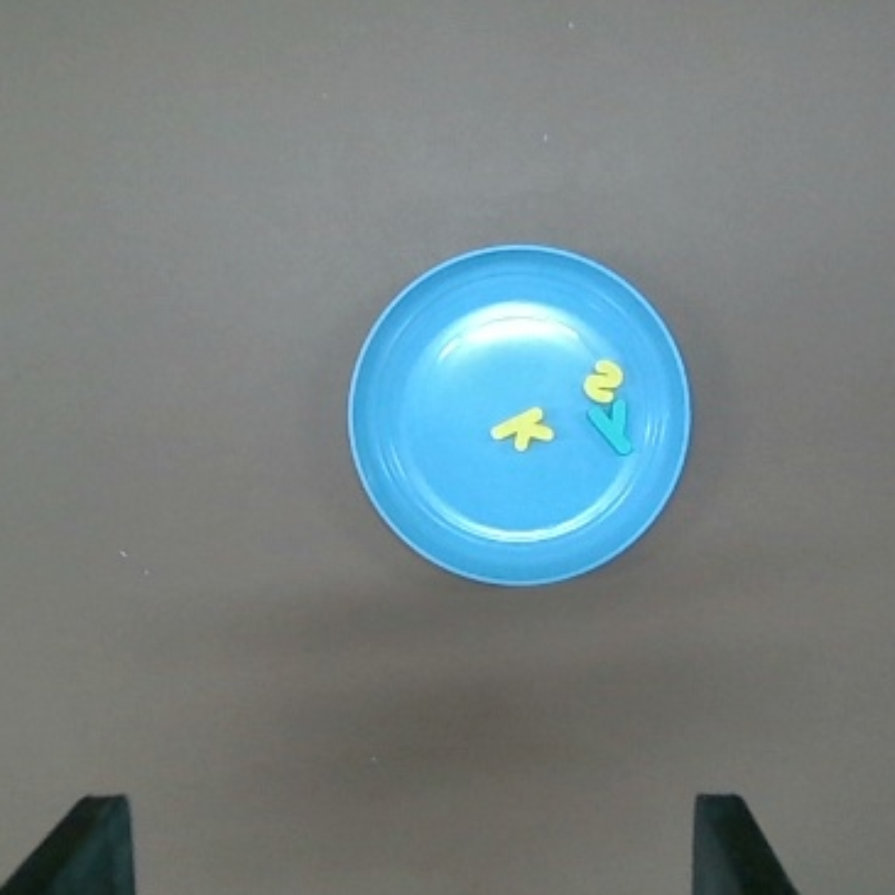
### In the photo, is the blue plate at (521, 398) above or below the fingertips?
Above.

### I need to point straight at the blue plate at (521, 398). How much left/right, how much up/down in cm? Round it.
Right: 4 cm, up: 6 cm.

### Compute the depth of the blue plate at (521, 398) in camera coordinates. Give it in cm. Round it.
Around 56 cm.

